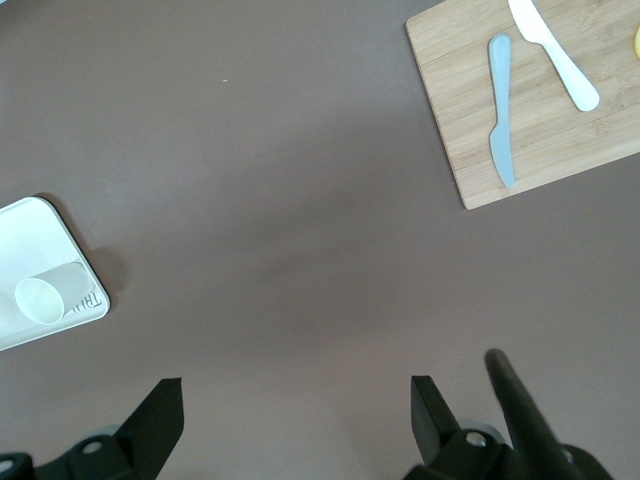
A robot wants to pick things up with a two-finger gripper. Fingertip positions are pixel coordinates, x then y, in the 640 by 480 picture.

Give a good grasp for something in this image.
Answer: [[36, 267], [75, 315]]

